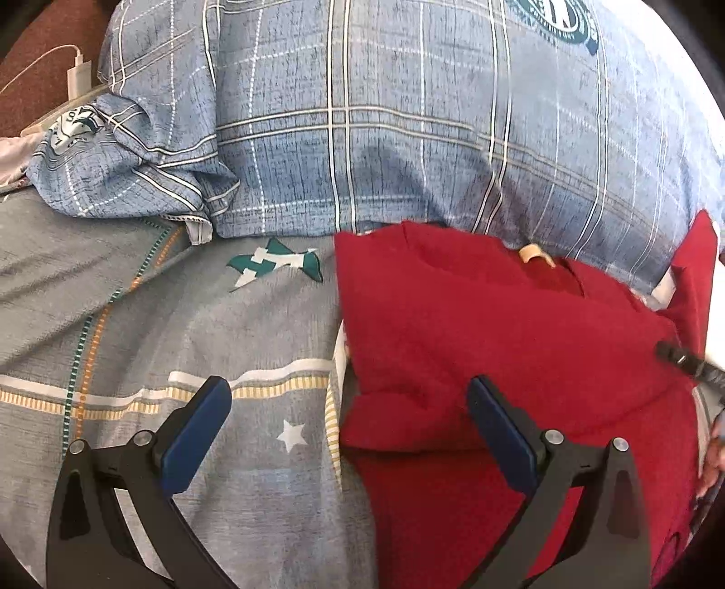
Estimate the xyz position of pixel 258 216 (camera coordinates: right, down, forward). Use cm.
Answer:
(-8.7, -7.8, 25.1)

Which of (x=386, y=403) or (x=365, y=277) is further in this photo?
(x=365, y=277)

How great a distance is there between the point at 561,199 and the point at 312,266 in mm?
262

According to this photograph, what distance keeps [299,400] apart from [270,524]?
0.068 m

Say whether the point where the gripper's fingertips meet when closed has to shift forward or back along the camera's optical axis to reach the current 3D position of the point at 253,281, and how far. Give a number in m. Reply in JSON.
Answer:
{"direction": "forward", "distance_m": 0.058}

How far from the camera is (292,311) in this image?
0.180m

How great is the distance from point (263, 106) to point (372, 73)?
0.322 feet

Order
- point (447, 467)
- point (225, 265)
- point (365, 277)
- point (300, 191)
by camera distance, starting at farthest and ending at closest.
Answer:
1. point (300, 191)
2. point (225, 265)
3. point (365, 277)
4. point (447, 467)

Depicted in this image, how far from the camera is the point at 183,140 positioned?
7.21 inches

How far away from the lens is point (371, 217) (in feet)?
0.826

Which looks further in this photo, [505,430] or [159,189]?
[159,189]

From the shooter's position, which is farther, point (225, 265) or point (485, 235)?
point (485, 235)

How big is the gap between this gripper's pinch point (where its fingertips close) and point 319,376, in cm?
2.4

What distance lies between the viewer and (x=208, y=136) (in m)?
0.182

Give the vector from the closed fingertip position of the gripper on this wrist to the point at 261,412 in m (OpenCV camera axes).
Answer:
(-0.045, 0.024, 0.002)

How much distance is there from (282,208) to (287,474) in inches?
8.80

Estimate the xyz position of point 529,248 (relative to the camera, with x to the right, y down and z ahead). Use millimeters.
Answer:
(190, -52, 251)

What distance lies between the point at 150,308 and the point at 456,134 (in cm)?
28.5

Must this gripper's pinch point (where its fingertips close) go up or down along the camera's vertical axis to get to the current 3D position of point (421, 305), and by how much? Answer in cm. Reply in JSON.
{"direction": "up", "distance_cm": 3.1}

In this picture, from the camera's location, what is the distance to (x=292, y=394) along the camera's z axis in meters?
0.140

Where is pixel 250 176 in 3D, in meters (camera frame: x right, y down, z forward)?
(-0.093, -0.114, 0.235)

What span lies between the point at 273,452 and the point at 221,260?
0.168 meters

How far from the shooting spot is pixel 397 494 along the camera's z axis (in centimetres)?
10.0

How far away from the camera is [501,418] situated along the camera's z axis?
0.078 m

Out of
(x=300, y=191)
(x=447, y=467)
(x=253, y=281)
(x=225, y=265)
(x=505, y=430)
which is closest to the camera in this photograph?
(x=505, y=430)

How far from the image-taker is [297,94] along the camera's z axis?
19.1 centimetres

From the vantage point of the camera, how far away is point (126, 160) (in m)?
0.155
